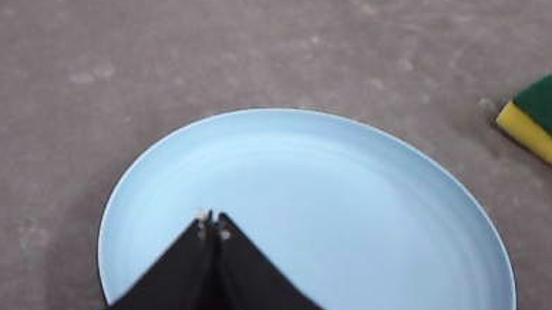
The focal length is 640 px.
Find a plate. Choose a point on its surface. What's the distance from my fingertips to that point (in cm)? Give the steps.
Where the fingertips would meet: at (212, 235), depth ~ 13.3 cm
Plate: at (370, 228), depth ~ 36.2 cm
Forward = object depth - fingertip depth = 36.2 - 13.3 = 22.9 cm
Right of the fingertips ~ 8.8 cm
Down from the fingertips ~ 4.2 cm
Straight-line distance = sqrt(forward**2 + right**2 + down**2) = sqrt(22.9**2 + 8.8**2 + 4.2**2) = 24.9 cm
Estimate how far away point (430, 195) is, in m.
0.374
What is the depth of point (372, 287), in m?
0.331
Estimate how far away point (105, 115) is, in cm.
42.8
